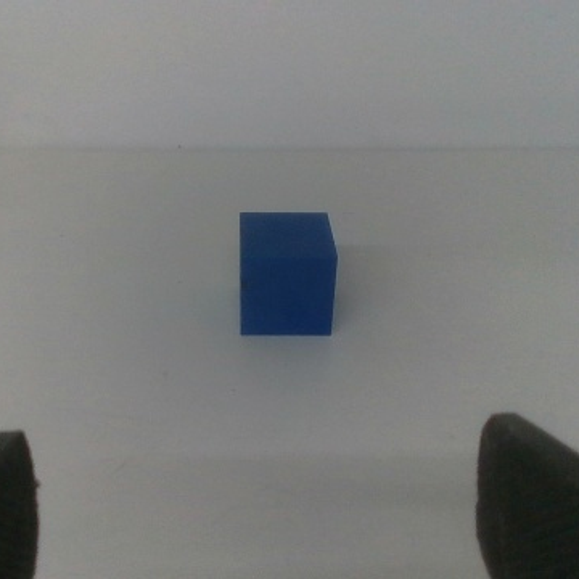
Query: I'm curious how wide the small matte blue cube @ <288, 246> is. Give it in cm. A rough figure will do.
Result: About 5 cm across.
